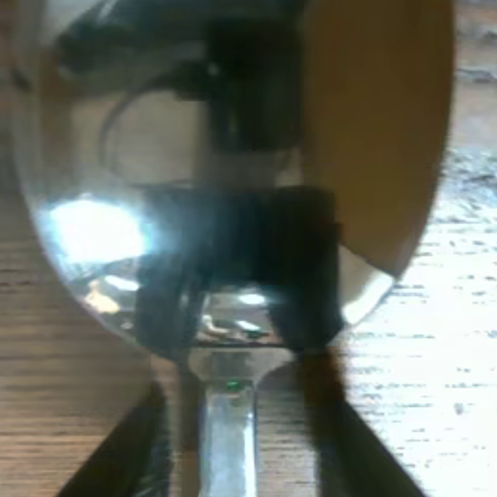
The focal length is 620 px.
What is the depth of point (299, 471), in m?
0.102
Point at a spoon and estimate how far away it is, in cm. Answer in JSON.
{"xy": [232, 37], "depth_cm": 6.6}
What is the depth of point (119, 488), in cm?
6.5
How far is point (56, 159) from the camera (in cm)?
7.1
